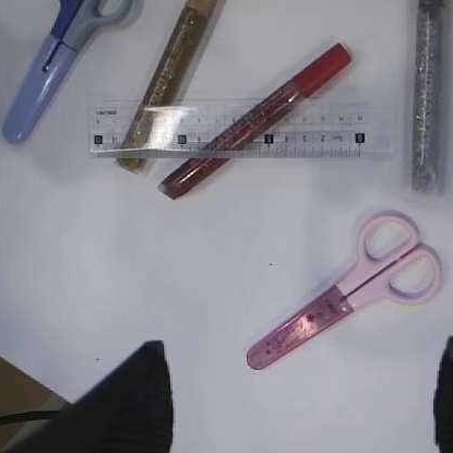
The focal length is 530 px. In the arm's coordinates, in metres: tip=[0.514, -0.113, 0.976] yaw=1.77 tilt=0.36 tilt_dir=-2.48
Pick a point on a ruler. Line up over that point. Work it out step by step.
Ruler: pixel (345, 130)
Where the gripper would land: (349, 252)
Error right in the image ≈ -0.003 m
Error up in the image ≈ 0.067 m
Image right, in the arm's axes = (cos(yaw), sin(yaw)) = (cos(1.77), sin(1.77)) = (-0.198, 0.980)
Image up, in the arm's axes = (-sin(yaw), cos(yaw)) = (-0.980, -0.198)
Move = error right * image right + error up * image up = -0.003 * (-0.198, 0.980) + 0.067 * (-0.980, -0.198) = (-0.065, -0.016) m
Goal = tip + move = (0.514, -0.113) + (-0.065, -0.016) = (0.449, -0.129) m
Distance to move = sqrt((-0.065)^2 + (-0.016)^2) = 0.067 m
Lined up before the move (within 0.02 m)? 0.067 >= 0.02, so no
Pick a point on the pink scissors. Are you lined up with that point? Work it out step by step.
Pink scissors: pixel (367, 283)
Where the gripper would land: (349, 252)
Error right in the image ≈ 0.010 m
Error up in the image ≈ -0.016 m
Image right, in the arm's axes = (cos(yaw), sin(yaw)) = (cos(1.77), sin(1.77)) = (-0.198, 0.980)
Image up, in the arm's axes = (-sin(yaw), cos(yaw)) = (-0.980, -0.198)
Move = error right * image right + error up * image up = 0.010 * (-0.198, 0.980) + (-0.016) * (-0.980, -0.198) = (0.014, 0.013) m
Goal = tip + move = (0.514, -0.113) + (0.014, 0.013) = (0.528, -0.100) m
Distance to move = sqrt(0.014^2 + 0.013^2) = 0.019 m
Lined up (within 0.02 m)? 0.019 < 0.02, so yes
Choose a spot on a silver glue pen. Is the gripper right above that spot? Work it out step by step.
Silver glue pen: pixel (428, 180)
Where the gripper would land: (349, 252)
Error right in the image ≈ 0.042 m
Error up in the image ≈ 0.041 m
Image right, in the arm's axes = (cos(yaw), sin(yaw)) = (cos(1.77), sin(1.77)) = (-0.198, 0.980)
Image up, in the arm's axes = (-sin(yaw), cos(yaw)) = (-0.980, -0.198)
Move = error right * image right + error up * image up = 0.042 * (-0.198, 0.980) + 0.041 * (-0.980, -0.198) = (-0.048, 0.033) m
Goal = tip + move = (0.514, -0.113) + (-0.048, 0.033) = (0.466, -0.080) m
Distance to move = sqrt((-0.048)^2 + 0.033^2) = 0.058 m
Lined up (within 0.02 m)? 0.058 >= 0.02, so no
